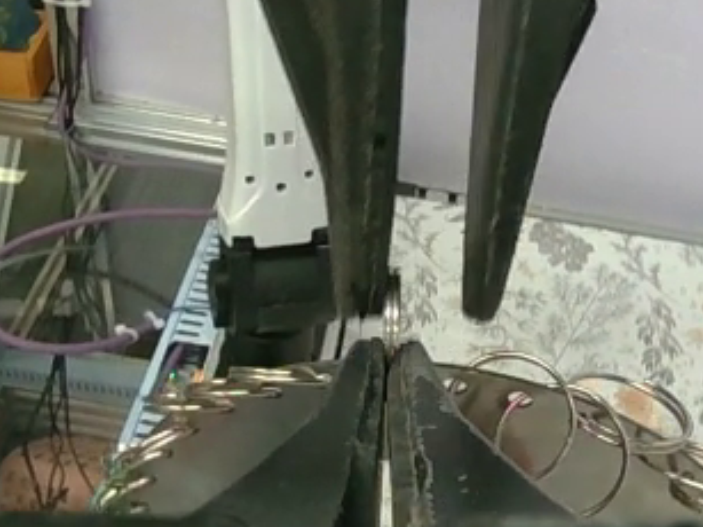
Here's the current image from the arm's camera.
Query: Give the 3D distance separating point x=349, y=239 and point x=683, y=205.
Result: ~806 mm
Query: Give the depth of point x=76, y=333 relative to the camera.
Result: ~675 mm
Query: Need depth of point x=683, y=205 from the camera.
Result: ~880 mm
